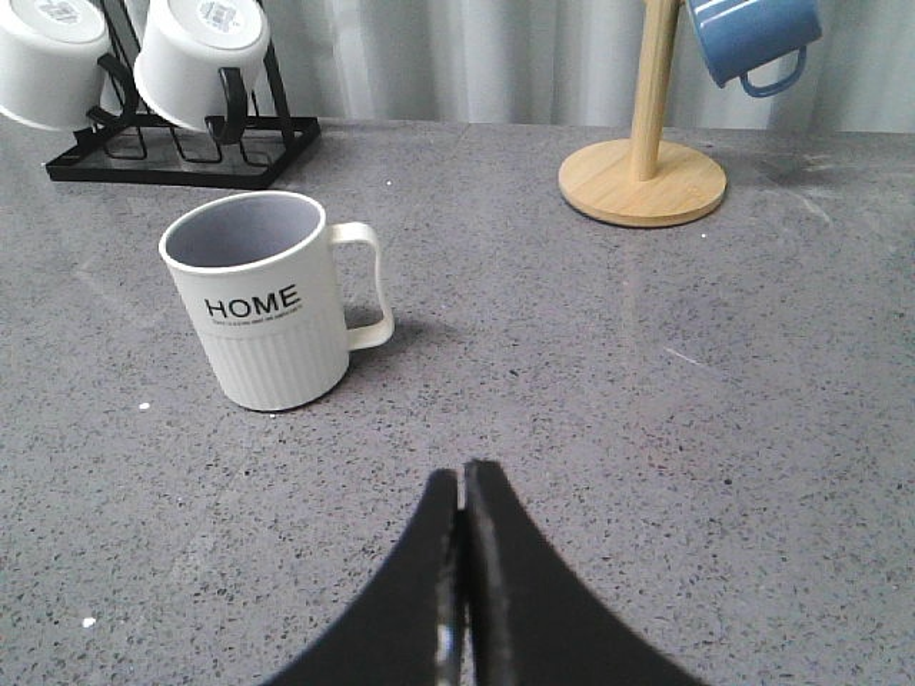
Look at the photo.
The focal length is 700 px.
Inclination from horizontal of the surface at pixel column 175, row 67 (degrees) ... 76
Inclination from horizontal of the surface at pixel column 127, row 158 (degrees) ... 1
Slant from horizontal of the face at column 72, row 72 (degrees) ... 67
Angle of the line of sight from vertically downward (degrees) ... 52
